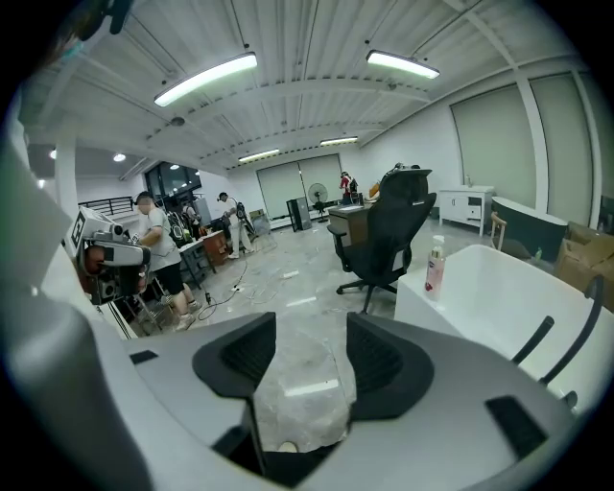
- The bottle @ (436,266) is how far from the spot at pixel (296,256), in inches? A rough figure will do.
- 94 in
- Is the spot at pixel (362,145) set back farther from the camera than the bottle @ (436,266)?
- Yes
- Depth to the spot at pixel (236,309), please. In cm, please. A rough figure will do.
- 154 cm
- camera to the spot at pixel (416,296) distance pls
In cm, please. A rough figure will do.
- 51 cm
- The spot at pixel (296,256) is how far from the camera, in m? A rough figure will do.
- 2.68 m
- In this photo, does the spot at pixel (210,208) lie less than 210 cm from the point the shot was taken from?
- No
